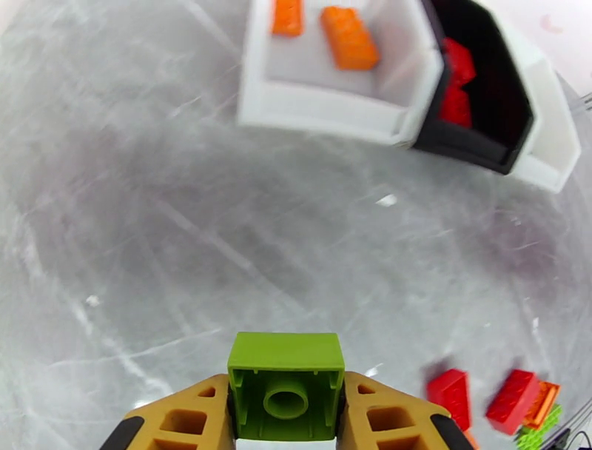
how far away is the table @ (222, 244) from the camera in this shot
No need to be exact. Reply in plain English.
That's 19 centimetres.
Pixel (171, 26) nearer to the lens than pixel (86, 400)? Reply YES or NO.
NO
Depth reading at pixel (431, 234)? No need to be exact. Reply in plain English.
Close to 23 centimetres.
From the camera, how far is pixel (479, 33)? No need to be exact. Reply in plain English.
Pixel (479, 33) sits about 22 centimetres away.
